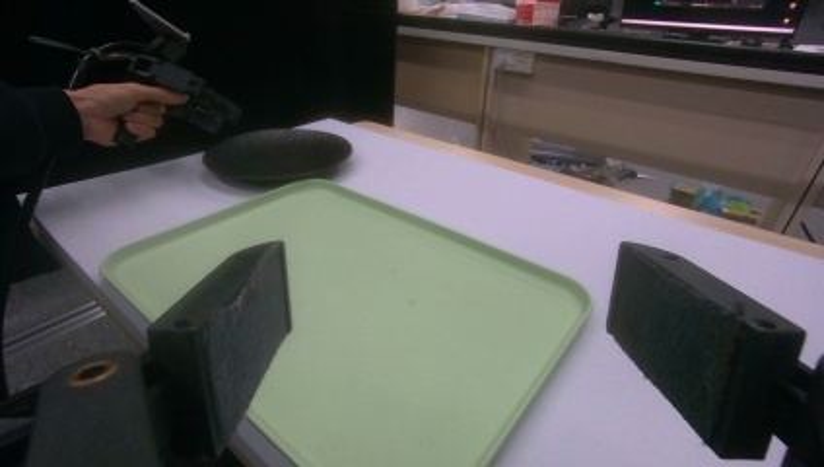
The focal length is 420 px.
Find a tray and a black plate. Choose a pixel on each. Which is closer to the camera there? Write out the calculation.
Tray: at (436, 322), depth ≈ 34.0 cm
Black plate: at (267, 156), depth ≈ 62.9 cm
Compare the depths: 34.0 < 62.9
Closer to the camera: tray
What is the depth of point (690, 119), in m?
1.045
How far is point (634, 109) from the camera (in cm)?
110.2
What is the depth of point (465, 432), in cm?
25.8
